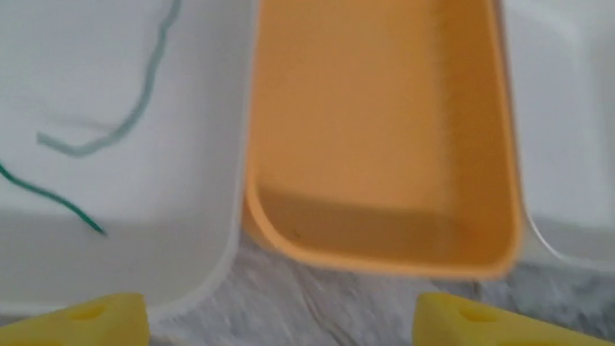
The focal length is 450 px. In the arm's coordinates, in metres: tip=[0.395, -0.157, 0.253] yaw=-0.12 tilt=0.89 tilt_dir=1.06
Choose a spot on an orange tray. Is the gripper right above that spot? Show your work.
Orange tray: at (380, 170)
Where the gripper would land: (130, 315)
Gap right in the picture ≈ 0.207 m
Gap up in the picture ≈ 0.125 m
Picture right, in the arm's axes = (cos(yaw), sin(yaw)) = (cos(-0.12), sin(-0.12)) = (0.993, -0.120)
Picture up, in the arm's axes = (-sin(yaw), cos(yaw)) = (0.120, 0.993)
Move = gap right × picture right + gap up × picture up = 0.207 × (0.993, -0.120) + 0.125 × (0.120, 0.993) = (0.221, 0.099) m
Target = tip + move = (0.395, -0.157) + (0.221, 0.099) = (0.616, -0.058) m
Length of the move = √(0.221² + 0.099²) = 0.242 m
Lined up (within 0.02 m)? 0.242 ≥ 0.02, so no
